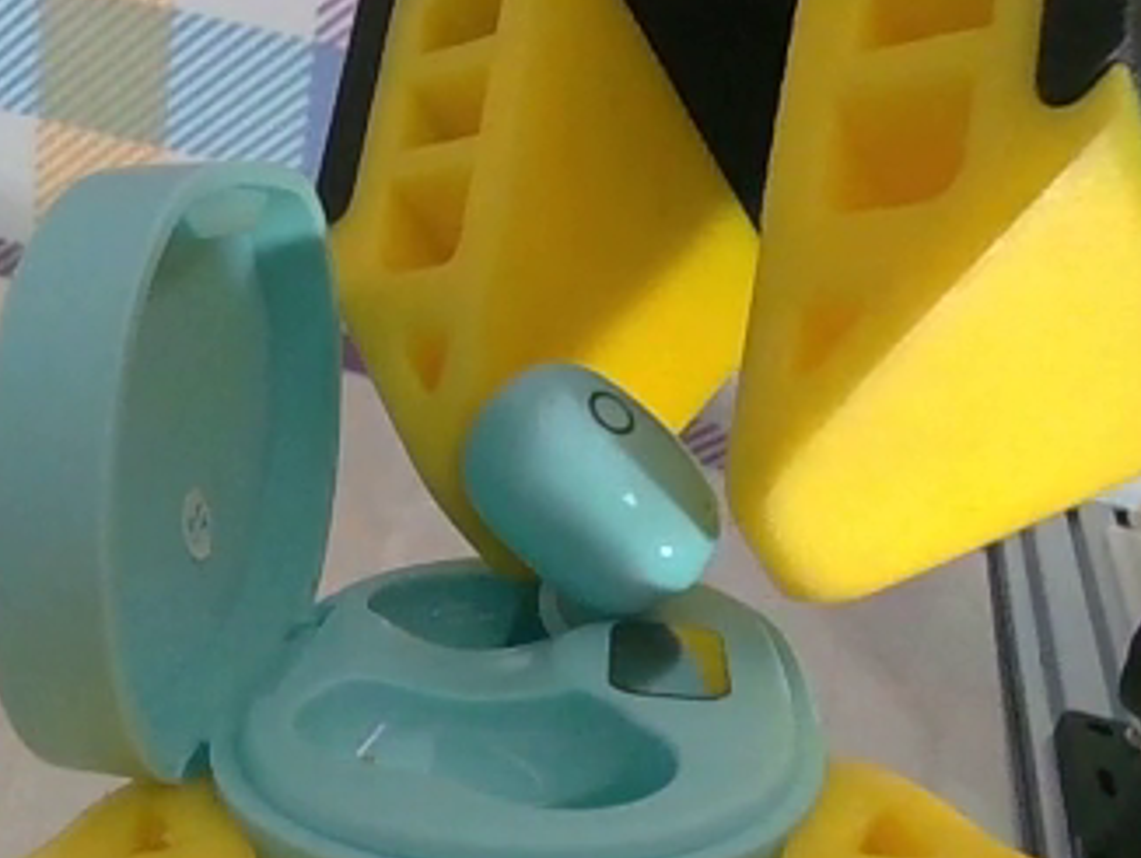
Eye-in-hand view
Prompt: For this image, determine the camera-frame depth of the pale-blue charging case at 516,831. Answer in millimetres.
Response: Roughly 73mm from the viewpoint.

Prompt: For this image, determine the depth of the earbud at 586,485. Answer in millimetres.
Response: Roughly 101mm from the viewpoint.

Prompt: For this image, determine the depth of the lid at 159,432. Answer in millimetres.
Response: Roughly 84mm from the viewpoint.

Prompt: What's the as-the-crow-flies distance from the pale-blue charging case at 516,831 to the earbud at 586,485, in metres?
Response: 0.033m

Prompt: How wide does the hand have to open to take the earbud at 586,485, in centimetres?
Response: Just about 2.0cm.

